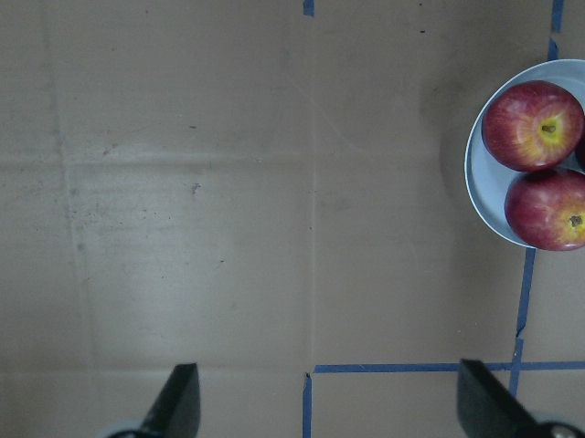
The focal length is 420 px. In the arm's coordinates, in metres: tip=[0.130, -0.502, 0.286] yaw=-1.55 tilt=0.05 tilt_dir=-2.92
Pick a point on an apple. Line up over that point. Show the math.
Apple: at (533, 125)
Where the gripper would land: (305, 233)
Offset right in the image ≈ 0.190 m
Offset up in the image ≈ 0.102 m
Image right, in the arm's axes = (cos(yaw), sin(yaw)) = (cos(-1.55), sin(-1.55)) = (0.021, -1.000)
Image up, in the arm's axes = (-sin(yaw), cos(yaw)) = (1.000, 0.021)
Move = offset right × image right + offset up × image up = 0.190 × (0.021, -1.000) + 0.102 × (1.000, 0.021) = (0.106, -0.188) m
Goal = tip + move = (0.130, -0.502) + (0.106, -0.188) = (0.236, -0.690) m
Distance to move = √(0.106² + (-0.188)²) = 0.216 m
Lined up to begin with (within 0.02 m)? 0.216 ≥ 0.02, so no
